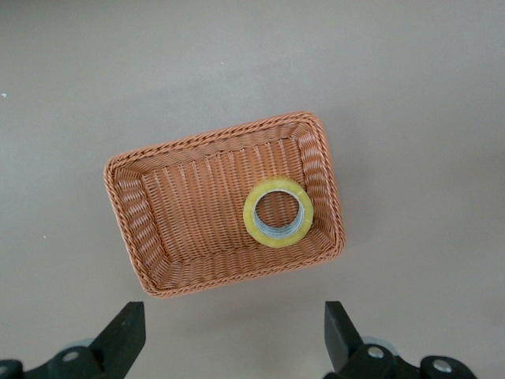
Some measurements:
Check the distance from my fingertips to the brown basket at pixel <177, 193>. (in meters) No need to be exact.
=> About 0.39 meters
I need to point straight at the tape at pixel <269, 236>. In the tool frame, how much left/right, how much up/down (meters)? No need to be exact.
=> 0.03 meters to the right / 0.04 meters down
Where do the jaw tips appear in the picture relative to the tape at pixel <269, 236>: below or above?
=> Below
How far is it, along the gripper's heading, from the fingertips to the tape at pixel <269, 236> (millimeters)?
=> About 342 millimeters
